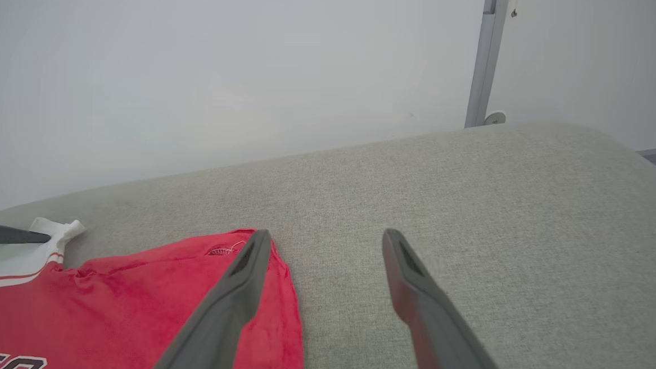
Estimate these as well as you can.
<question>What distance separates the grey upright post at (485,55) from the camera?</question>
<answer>Approximately 497mm.</answer>
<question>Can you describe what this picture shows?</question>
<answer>Two dark gripper fingers reach over a grey surface with a red piece of clothing at the lower left, in front of a pale wall with a grey upright post.</answer>
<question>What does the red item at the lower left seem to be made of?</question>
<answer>Soft fabric</answer>
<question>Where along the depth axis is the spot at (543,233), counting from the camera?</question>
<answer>Approximately 242mm.</answer>
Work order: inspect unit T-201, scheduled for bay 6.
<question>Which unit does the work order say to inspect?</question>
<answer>The work order says to inspect unit T-201.</answer>
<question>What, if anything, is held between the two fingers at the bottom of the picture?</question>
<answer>Nothing is held between the two fingers.</answer>
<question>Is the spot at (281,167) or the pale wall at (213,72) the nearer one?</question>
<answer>The spot at (281,167).</answer>
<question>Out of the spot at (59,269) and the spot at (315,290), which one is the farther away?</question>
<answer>The spot at (59,269).</answer>
